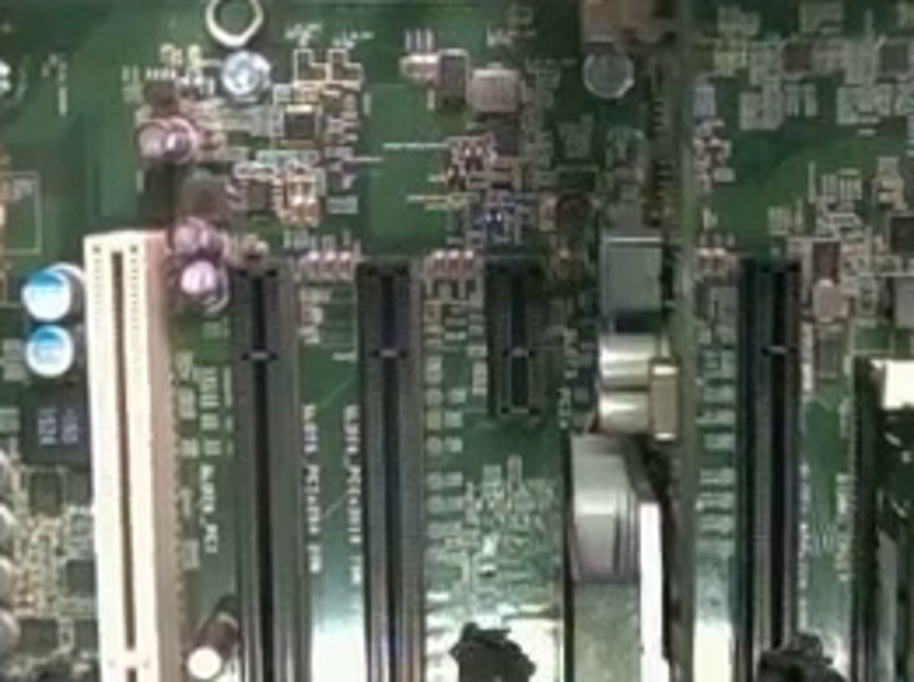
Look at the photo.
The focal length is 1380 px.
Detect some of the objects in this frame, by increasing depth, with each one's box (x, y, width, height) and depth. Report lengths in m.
blue silver capacitor: [21, 262, 67, 63], 0.217 m
blue silver capacitor: [25, 325, 56, 56], 0.217 m
black RAM slot: [483, 259, 63, 161], 0.223 m

